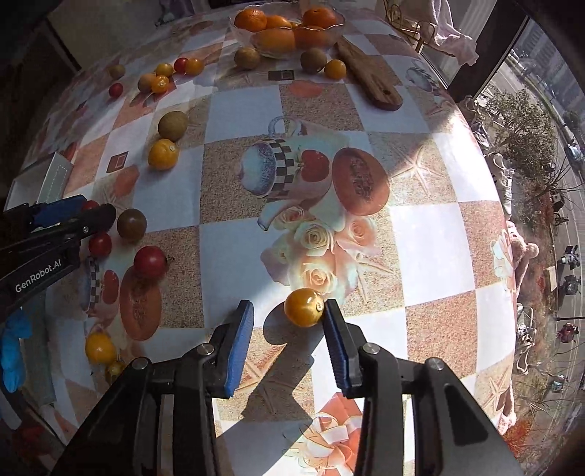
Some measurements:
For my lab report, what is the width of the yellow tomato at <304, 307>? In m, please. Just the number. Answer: 0.021
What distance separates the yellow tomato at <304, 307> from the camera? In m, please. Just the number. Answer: 0.111
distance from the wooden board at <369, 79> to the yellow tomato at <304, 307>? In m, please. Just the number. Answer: 0.207
